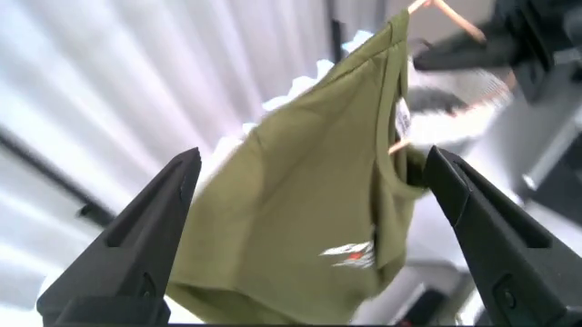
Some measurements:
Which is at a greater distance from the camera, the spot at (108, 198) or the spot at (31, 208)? the spot at (108, 198)
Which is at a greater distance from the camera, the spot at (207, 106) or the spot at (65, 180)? the spot at (207, 106)
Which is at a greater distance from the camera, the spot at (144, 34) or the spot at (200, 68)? the spot at (200, 68)
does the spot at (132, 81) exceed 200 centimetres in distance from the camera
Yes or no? no
